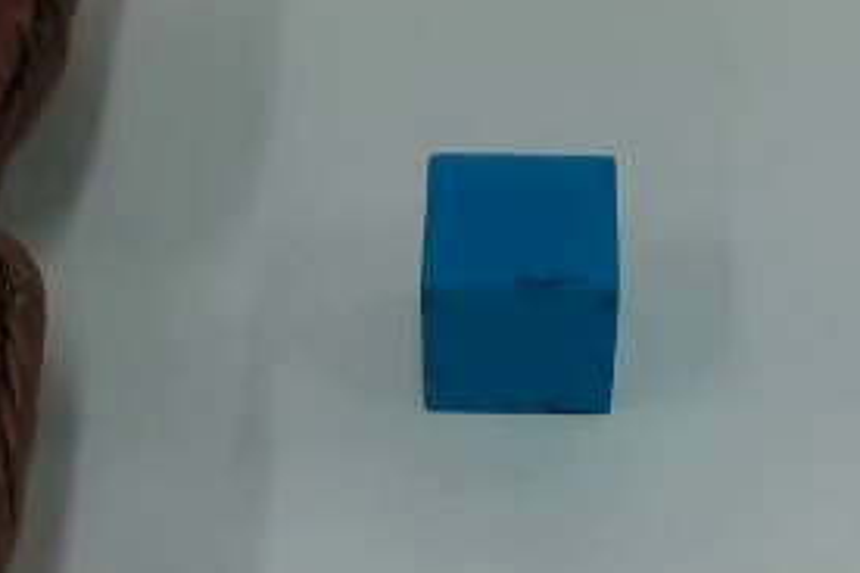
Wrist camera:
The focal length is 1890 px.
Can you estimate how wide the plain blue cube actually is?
Around 4.8 centimeters.
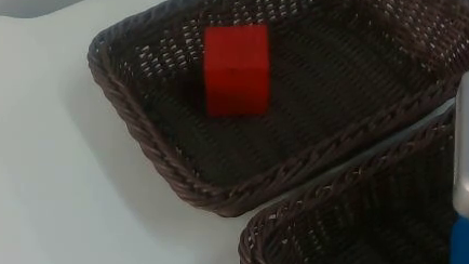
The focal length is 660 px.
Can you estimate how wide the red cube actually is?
Around 4.8 centimeters.
